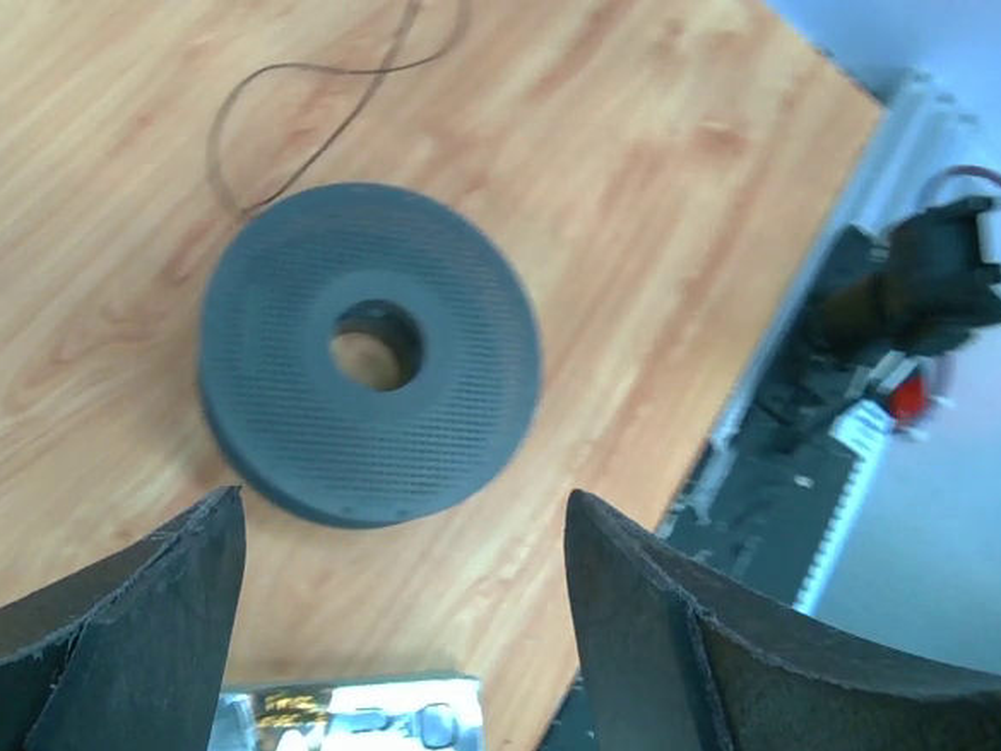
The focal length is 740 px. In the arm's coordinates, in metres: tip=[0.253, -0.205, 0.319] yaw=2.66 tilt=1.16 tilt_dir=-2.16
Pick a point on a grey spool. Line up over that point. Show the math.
Grey spool: at (358, 257)
Going straight down, the gripper lands at: (278, 574)
Error right in the picture ≈ 0.029 m
Error up in the picture ≈ 0.175 m
Picture right, in the arm's axes = (cos(yaw), sin(yaw)) = (cos(2.66), sin(2.66)) = (-0.886, 0.463)
Picture up, in the arm's axes = (-sin(yaw), cos(yaw)) = (-0.463, -0.886)
Move = error right * picture right + error up * picture up = 0.029 * (-0.886, 0.463) + 0.175 * (-0.463, -0.886) = (-0.107, -0.142) m
Goal = tip + move = (0.253, -0.205) + (-0.107, -0.142) = (0.146, -0.347) m
Length of the move = sqrt((-0.107)^2 + (-0.142)^2) = 0.178 m
Lined up before moving (within 0.02 m)? 0.178 >= 0.02, so no
